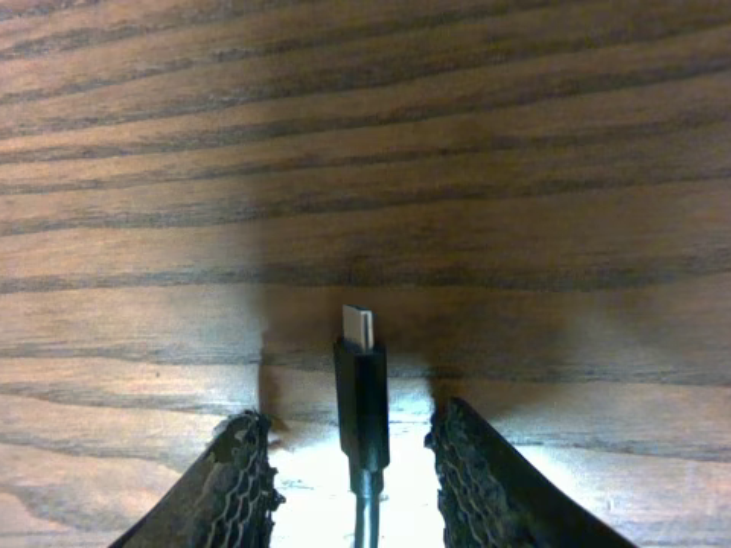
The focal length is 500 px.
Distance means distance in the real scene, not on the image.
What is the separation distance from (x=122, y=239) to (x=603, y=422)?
0.099 meters

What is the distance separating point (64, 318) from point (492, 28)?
0.329ft

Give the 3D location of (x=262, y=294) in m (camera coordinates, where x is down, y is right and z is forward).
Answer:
(0.004, -0.020, 0.096)

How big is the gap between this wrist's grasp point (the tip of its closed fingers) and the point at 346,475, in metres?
0.013

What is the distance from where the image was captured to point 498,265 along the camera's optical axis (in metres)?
0.089

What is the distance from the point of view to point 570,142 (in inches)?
3.25

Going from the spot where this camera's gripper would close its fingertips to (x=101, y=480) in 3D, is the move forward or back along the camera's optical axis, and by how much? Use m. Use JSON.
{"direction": "forward", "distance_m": 0.018}

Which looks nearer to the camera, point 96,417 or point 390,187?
point 390,187

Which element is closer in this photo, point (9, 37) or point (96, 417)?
point (9, 37)

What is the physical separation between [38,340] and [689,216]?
0.423 ft

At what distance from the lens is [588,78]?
3.14 inches

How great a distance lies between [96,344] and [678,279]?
0.113 m

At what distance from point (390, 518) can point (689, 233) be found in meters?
0.079

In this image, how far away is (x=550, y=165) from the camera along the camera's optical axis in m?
0.084

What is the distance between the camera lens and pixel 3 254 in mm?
99

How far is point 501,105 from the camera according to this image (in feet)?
0.269

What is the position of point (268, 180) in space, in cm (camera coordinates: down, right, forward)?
(-1.7, -1.8, 8.9)

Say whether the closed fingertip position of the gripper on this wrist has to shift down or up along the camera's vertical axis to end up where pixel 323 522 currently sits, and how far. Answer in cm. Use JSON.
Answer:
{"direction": "down", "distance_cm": 2.1}

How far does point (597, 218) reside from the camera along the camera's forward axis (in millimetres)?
85

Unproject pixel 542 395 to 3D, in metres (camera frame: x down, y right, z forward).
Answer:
(0.023, 0.033, 0.095)

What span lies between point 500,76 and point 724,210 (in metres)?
0.042

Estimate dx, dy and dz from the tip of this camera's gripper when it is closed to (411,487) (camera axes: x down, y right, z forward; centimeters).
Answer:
(1.0, 1.5, 0.9)

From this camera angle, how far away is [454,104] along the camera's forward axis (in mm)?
83

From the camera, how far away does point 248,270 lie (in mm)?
94
